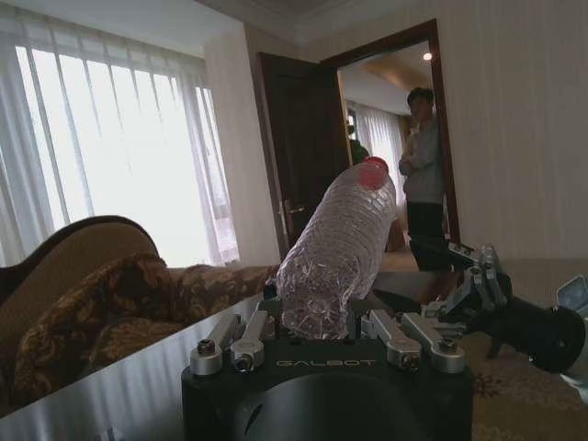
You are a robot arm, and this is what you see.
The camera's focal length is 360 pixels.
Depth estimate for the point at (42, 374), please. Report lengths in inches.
About 51.2 in from the camera.
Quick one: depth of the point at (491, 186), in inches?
The depth is 93.2 in.
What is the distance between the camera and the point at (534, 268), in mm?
That's 2310 mm.
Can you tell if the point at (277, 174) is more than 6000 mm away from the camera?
Nope.
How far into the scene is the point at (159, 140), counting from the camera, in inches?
Around 111.7 in.
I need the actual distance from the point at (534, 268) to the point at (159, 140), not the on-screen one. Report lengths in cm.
It's about 282.0 cm.
